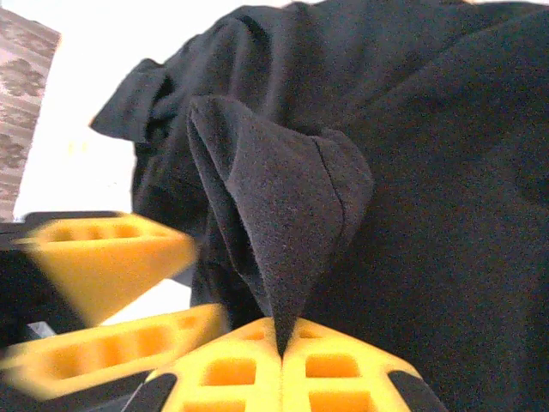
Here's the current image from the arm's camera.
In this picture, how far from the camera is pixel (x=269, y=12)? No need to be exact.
28 centimeters.
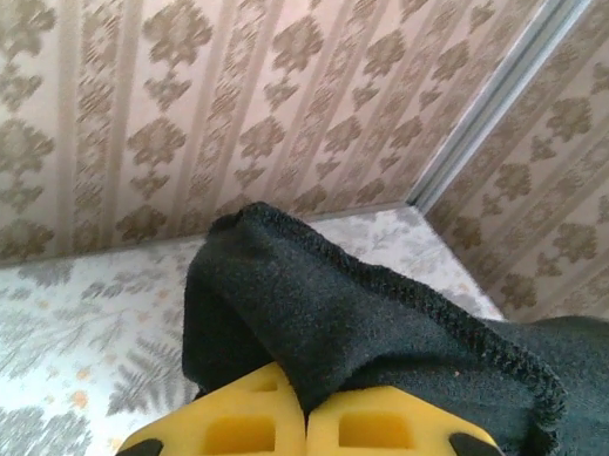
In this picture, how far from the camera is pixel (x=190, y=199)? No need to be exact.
62 centimeters.
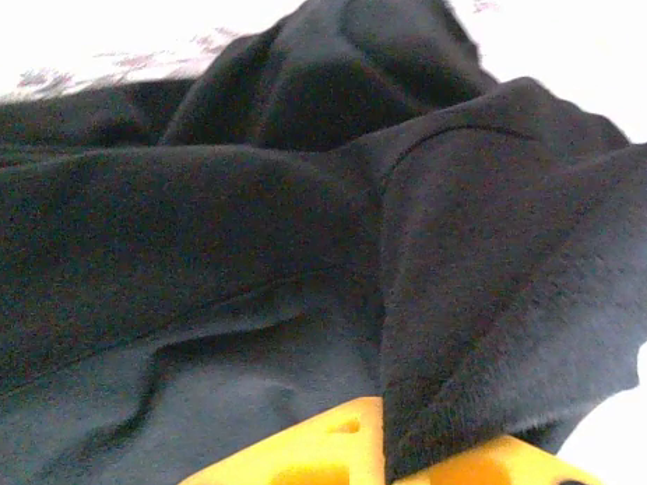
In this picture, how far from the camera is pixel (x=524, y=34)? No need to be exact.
34 centimeters.
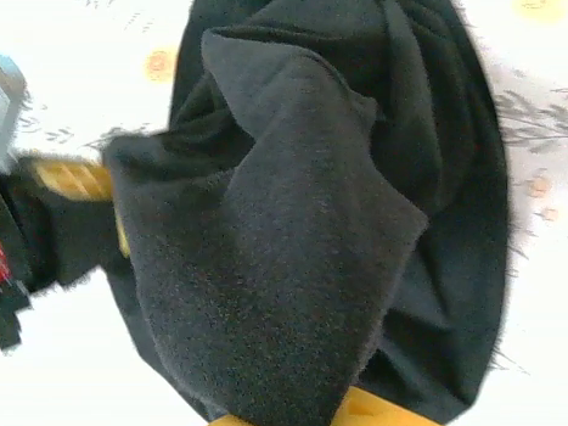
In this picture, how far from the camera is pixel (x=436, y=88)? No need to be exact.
29 centimeters.
